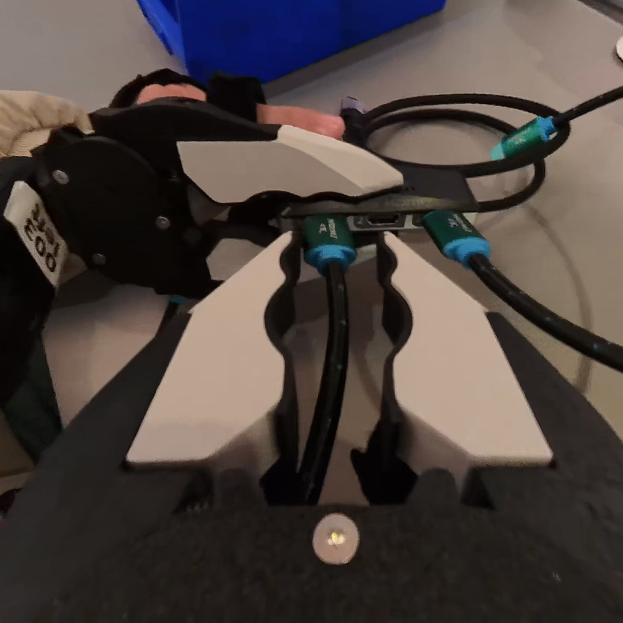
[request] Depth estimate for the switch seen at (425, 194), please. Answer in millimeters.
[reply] Looks like 158 millimeters.
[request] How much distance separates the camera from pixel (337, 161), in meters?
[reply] Looks like 0.149 meters.
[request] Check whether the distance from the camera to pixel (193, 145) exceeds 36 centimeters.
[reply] No.
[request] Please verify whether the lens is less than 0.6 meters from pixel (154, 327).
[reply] Yes.
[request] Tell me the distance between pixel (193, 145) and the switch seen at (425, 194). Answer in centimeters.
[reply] 9.7 centimeters or so.
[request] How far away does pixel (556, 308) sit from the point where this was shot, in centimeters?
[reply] Depth: 23.5 centimeters.
